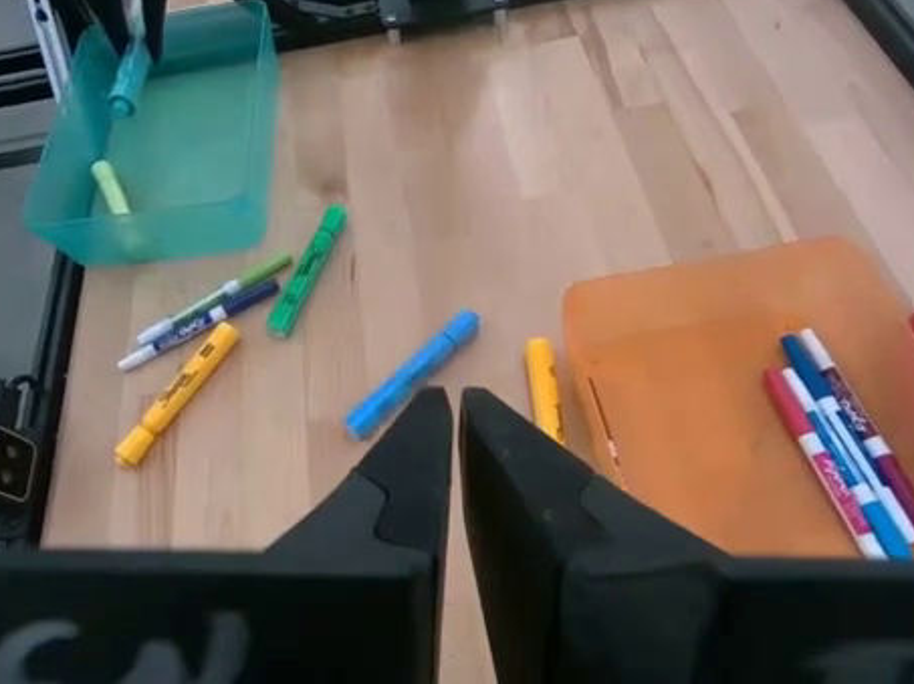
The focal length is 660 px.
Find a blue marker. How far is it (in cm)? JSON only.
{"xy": [457, 333], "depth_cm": 46.9}
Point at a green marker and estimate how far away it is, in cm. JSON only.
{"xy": [303, 279], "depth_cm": 51.2}
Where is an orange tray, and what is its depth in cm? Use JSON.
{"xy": [674, 327], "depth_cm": 45.0}
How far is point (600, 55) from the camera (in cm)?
61.1
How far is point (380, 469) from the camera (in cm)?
7.5
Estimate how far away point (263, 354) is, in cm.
50.0
